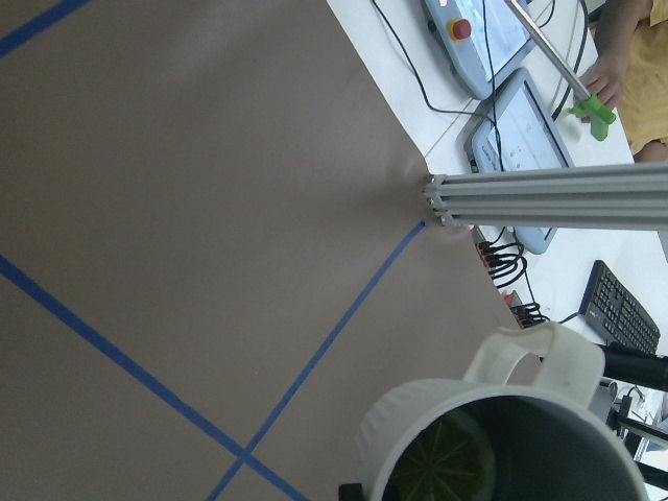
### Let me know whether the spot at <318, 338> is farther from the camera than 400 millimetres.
Yep.

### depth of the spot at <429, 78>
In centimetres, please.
~75.2 centimetres.

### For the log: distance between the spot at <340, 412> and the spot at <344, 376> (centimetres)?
~4.3 centimetres.

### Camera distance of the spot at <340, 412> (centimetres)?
~56.2 centimetres.

